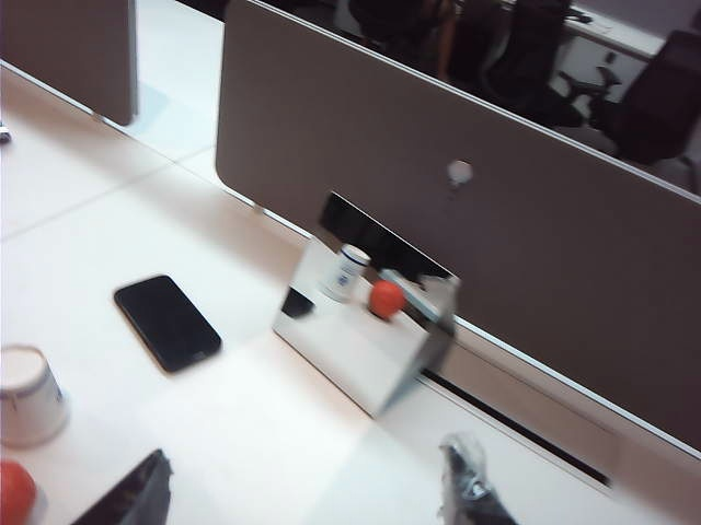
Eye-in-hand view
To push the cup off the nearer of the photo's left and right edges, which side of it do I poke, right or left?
Right.
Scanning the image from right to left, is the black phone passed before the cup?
Yes.
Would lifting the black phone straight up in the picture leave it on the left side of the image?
Yes.
